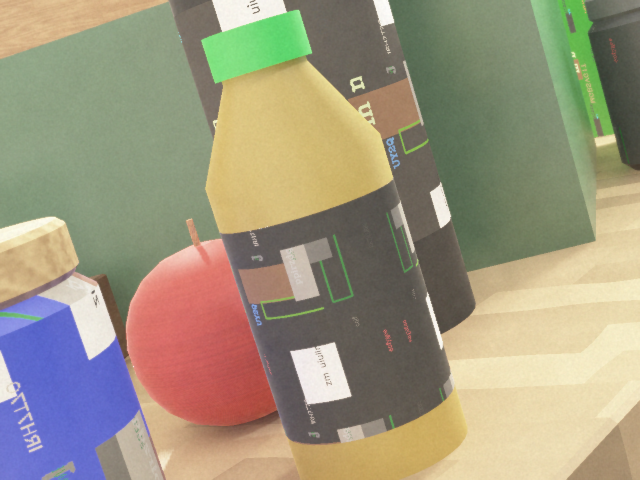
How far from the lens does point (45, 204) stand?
1.949 ft

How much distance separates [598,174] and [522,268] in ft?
0.666

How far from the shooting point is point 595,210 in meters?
0.591

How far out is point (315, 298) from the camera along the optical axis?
311 mm

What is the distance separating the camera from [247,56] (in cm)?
31.2

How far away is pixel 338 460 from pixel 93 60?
316 mm

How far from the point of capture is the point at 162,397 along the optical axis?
0.400 meters

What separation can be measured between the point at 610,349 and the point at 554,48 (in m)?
0.270

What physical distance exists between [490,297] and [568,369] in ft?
0.399

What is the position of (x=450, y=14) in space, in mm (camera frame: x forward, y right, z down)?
(520, 61, -106)

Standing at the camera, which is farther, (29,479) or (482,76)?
(482,76)

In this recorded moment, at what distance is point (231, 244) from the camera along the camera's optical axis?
0.322m

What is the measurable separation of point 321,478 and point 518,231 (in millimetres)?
242

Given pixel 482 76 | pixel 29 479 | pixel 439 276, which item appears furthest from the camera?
pixel 482 76

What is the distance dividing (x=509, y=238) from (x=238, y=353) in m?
0.199

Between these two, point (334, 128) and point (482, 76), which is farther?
point (482, 76)

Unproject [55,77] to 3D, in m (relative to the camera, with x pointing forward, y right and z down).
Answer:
(0.575, -0.137, -0.084)

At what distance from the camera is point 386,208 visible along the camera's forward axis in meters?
0.318

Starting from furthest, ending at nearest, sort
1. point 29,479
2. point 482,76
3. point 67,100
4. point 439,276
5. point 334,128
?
point 67,100 → point 482,76 → point 439,276 → point 334,128 → point 29,479

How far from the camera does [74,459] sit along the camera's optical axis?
26.6cm

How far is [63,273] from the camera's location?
27.6cm

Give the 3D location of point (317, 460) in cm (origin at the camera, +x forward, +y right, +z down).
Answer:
(32.6, -0.1, 6.5)

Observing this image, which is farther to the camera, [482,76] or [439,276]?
[482,76]
